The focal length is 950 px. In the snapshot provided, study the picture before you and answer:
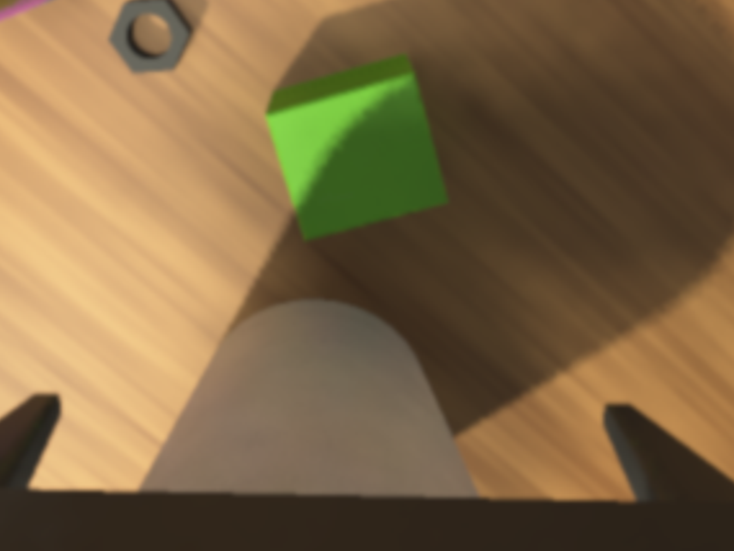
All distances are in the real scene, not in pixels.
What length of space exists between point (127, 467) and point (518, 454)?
0.105m

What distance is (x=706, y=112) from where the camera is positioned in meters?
0.226

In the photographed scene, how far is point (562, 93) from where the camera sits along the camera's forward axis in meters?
0.223

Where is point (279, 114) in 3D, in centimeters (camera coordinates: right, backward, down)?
(-1.9, -19.7, -3.4)

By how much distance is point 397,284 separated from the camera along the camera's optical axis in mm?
240

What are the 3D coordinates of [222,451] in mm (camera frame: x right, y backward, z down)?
(-25, -165, 30)

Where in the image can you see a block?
(356, 148)

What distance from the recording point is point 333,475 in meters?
0.153

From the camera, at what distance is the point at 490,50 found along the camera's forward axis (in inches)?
8.60

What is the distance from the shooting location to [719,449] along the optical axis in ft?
0.858

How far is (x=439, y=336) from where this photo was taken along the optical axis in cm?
24.6

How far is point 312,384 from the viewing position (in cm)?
18.7

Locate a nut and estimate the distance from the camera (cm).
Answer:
(130,45), 20.8 cm
